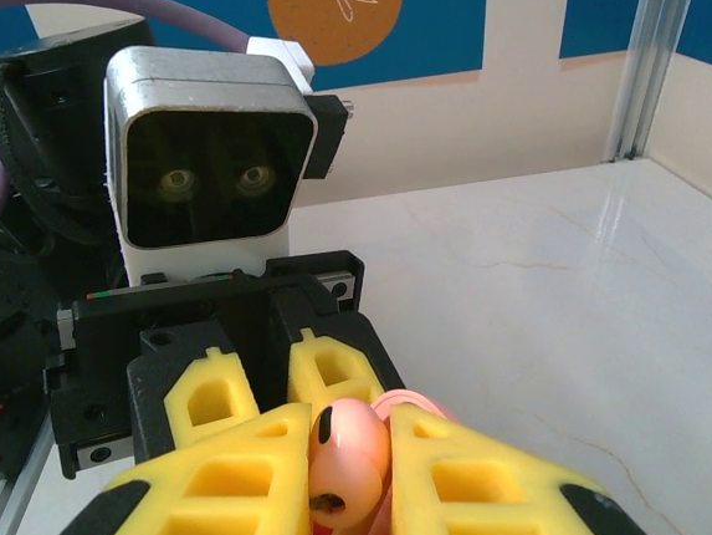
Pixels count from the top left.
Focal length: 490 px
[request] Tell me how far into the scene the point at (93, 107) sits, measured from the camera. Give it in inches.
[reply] The distance from the camera to the point at (93, 107) is 6.8 inches.
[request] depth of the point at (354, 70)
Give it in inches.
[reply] The camera is separated from the point at (354, 70) by 24.5 inches.
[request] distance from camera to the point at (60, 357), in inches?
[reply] Seen from the camera, the point at (60, 357) lies at a depth of 5.4 inches.
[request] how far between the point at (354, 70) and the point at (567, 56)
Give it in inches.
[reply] The segment joining the point at (354, 70) and the point at (567, 56) has a length of 11.6 inches.
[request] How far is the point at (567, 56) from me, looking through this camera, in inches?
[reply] Along the camera's viewing axis, the point at (567, 56) is 25.9 inches out.
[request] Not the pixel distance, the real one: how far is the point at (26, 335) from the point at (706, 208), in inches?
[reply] From the point at (26, 335) to the point at (706, 208) it is 28.2 inches.
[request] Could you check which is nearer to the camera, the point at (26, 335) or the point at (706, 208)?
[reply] The nearer to the camera, of the point at (26, 335) and the point at (706, 208), is the point at (26, 335).
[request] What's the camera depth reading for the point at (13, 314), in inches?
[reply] The point at (13, 314) sits 14.8 inches from the camera.
